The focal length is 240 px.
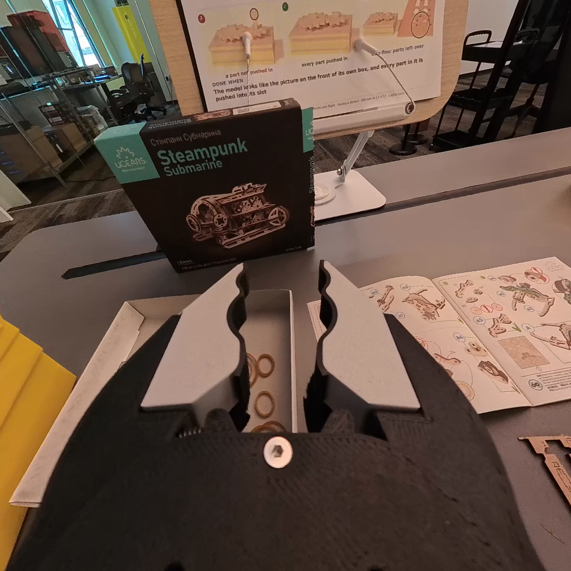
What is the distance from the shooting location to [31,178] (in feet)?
8.903

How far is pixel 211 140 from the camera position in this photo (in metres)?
0.227

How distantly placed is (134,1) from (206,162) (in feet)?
23.292

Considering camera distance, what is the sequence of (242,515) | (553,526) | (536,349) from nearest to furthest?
(242,515) → (553,526) → (536,349)

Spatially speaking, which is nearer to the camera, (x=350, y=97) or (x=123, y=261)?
(x=350, y=97)

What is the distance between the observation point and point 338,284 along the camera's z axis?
0.361 ft

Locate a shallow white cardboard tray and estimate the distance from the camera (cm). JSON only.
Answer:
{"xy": [129, 311], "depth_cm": 26.8}

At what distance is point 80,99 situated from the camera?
3.746 meters

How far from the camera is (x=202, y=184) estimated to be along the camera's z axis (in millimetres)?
254

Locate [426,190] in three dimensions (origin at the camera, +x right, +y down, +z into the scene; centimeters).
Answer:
(24.9, -16.9, 42.4)

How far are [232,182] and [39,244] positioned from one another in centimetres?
43.0

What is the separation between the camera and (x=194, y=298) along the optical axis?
26.4 cm

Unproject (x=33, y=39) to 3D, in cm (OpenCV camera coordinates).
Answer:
(-310.6, -303.6, 295.6)

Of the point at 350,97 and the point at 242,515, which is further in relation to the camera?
the point at 350,97

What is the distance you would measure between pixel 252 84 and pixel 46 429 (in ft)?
1.272

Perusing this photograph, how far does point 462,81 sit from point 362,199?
4971 mm

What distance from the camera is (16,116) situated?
2675mm

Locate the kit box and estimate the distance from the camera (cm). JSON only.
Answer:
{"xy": [216, 185], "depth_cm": 25.8}

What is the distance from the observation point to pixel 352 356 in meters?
0.076
